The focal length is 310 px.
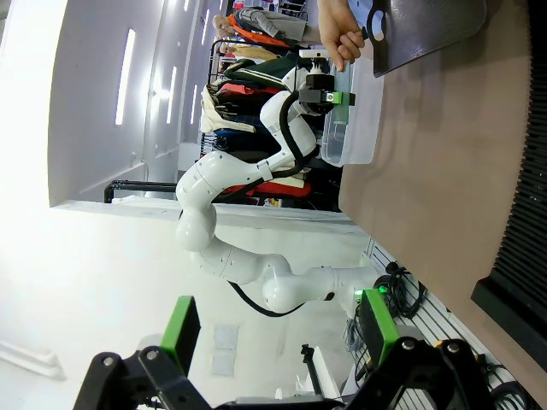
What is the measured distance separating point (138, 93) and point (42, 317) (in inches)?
113.63

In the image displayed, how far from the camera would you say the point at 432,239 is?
54.1 cm

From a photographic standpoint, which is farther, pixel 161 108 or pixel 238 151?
pixel 161 108

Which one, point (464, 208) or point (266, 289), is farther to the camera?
point (266, 289)

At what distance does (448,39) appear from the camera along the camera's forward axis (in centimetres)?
39.9

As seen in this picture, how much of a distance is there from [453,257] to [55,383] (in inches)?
138.10

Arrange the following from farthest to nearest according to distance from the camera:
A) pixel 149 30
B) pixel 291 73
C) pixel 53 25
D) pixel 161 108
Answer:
pixel 161 108
pixel 149 30
pixel 53 25
pixel 291 73

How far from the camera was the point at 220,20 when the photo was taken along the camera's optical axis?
304.8 centimetres

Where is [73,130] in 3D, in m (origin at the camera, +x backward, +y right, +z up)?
(-2.060, -1.623, 0.660)

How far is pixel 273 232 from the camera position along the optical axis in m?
2.067

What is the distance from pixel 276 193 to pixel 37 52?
211.2 centimetres

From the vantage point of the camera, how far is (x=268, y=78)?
5.855ft

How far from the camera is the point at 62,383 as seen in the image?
7.450 ft

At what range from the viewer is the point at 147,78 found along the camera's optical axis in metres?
3.794

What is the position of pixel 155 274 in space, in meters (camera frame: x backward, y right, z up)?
(-2.071, -0.854, -0.449)

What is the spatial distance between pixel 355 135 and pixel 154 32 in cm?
404.3

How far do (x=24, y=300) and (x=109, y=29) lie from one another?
2.623m

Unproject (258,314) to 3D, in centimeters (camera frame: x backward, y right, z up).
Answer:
(-223.7, -11.8, -77.5)

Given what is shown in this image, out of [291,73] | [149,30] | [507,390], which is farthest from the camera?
[149,30]

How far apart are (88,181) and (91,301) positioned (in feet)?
3.608

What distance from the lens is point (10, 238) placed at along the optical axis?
1.872 metres

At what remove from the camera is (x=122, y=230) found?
196.1 centimetres

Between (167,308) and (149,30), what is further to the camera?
(149,30)
